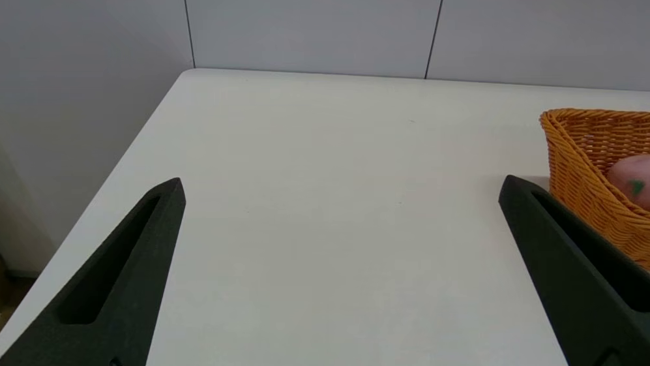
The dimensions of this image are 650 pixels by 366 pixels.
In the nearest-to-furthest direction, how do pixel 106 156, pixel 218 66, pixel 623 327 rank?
pixel 623 327
pixel 218 66
pixel 106 156

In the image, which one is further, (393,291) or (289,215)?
(289,215)

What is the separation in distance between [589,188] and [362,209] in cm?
20.5

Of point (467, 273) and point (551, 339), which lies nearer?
point (551, 339)

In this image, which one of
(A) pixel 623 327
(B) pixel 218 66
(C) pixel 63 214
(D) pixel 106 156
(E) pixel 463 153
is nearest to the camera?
(A) pixel 623 327

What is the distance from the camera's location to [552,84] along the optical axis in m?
0.72

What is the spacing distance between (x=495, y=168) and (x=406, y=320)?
0.27 m

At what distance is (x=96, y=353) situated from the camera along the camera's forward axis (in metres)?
0.06

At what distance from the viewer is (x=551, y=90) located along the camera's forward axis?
0.72 metres

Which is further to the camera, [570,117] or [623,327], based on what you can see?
[570,117]

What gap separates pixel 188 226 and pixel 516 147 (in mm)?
431

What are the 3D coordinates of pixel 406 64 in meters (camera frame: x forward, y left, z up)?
(0.696, -0.132, 0.192)

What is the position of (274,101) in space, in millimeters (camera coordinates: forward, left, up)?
(611, 73, 116)

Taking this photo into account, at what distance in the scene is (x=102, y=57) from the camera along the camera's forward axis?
0.69 metres

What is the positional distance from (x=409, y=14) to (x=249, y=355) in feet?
1.78

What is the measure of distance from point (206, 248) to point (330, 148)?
211 mm

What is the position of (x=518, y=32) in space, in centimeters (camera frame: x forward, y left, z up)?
(66.8, -30.0, 23.2)

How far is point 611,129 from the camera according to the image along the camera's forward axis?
46.3 cm

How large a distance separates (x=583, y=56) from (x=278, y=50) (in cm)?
49.2

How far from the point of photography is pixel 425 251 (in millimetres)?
400

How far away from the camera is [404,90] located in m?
0.68

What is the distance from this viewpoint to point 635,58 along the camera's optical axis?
0.70m

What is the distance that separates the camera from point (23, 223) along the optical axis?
93.7cm
